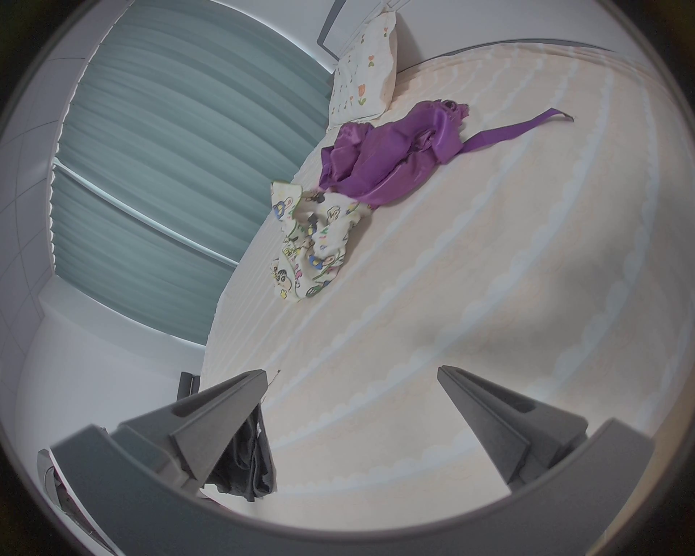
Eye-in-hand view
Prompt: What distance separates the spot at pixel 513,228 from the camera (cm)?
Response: Roughly 12.9 centimetres

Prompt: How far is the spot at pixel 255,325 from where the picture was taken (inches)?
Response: Roughly 19.1 inches

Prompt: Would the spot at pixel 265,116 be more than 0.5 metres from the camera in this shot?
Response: Yes

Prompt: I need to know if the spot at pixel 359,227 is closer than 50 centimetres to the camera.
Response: Yes

